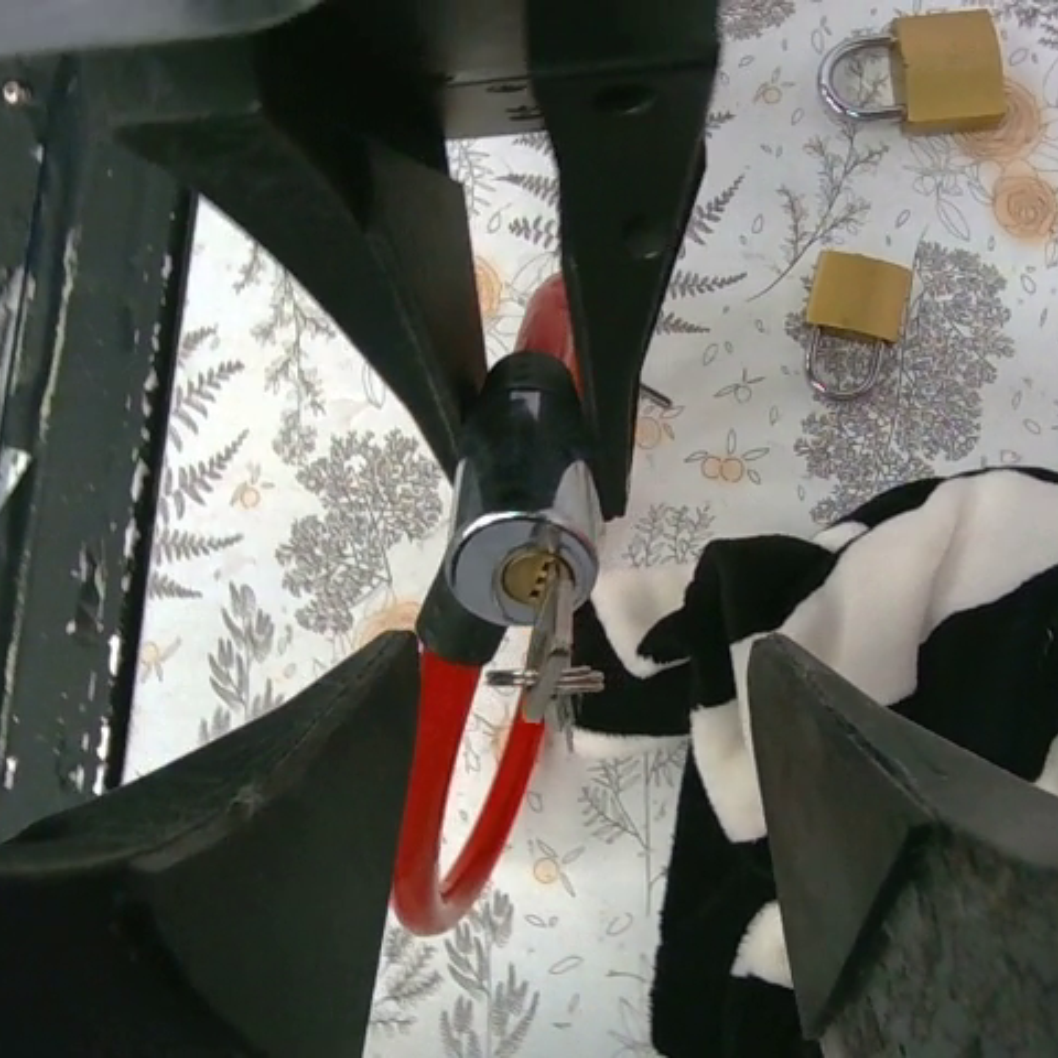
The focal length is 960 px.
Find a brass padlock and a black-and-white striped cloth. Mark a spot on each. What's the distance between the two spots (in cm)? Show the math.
Brass padlock: pixel (946, 111), depth ≈ 38.4 cm
Black-and-white striped cloth: pixel (1043, 607), depth ≈ 27.9 cm
Offset across the image ≈ 19.4 cm
Depth offset = 38.4 − 27.9 = 10.5 cm
Distance = √(offset across the image² + depth offset²) = √(19.4² + 10.5²) = 22.1 cm
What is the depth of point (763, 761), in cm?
13.8
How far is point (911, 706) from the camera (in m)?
0.289
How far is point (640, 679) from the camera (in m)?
0.344
